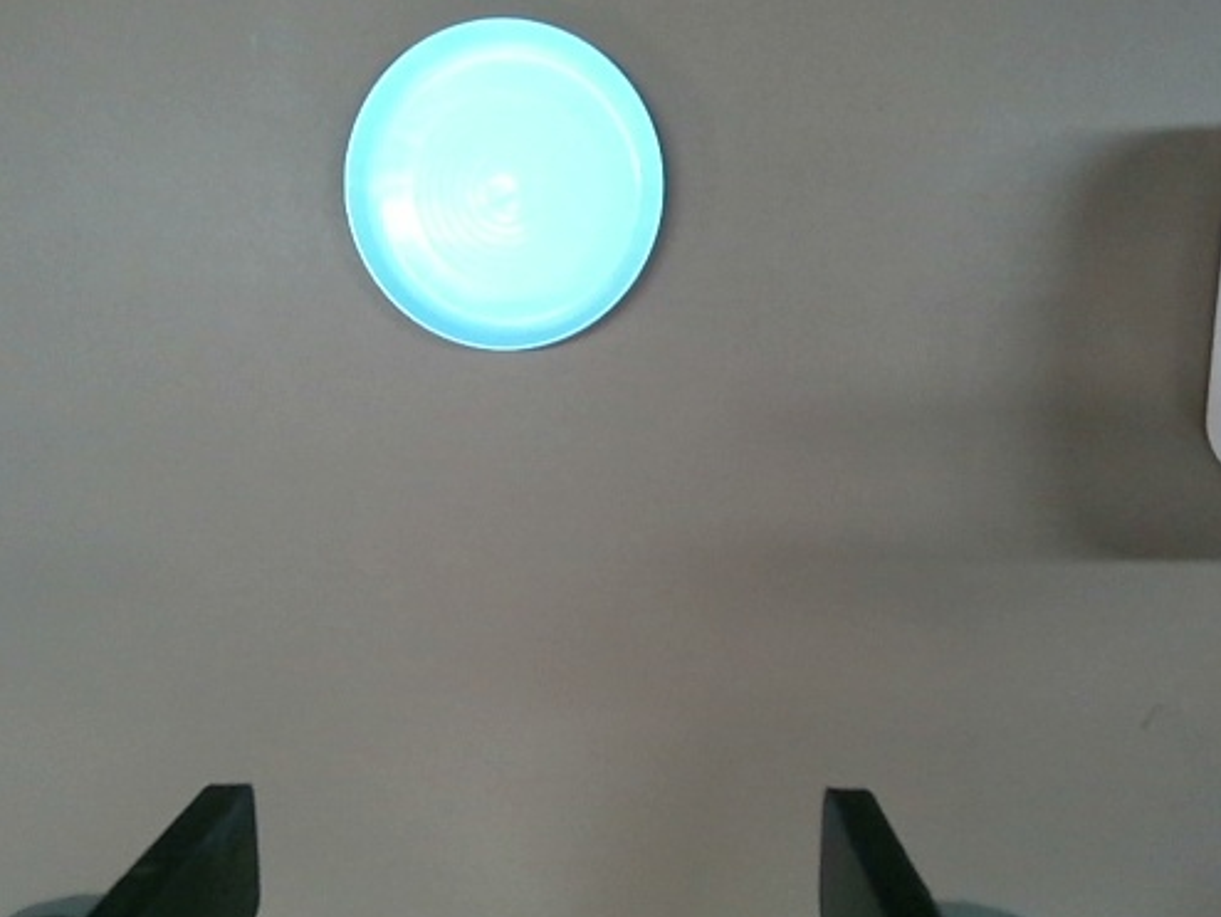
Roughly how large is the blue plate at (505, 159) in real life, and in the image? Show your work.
True span ≈ 18.6 cm
Opposite edges: (504, 18), (504, 349)
Span in pixels = 349 - 18 = 331 px
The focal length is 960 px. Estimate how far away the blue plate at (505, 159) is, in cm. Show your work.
Distance = focal length * true span / span in pixels = 960 * 18.6 / 331 = 53.9 cm
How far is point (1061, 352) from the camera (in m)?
0.573
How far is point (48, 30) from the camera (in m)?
0.561
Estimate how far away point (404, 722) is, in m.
0.634
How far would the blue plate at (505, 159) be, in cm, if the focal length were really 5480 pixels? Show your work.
Distance = focal length * true span / span in pixels = 5480 * 18.6 / 331 = 307.9 cm
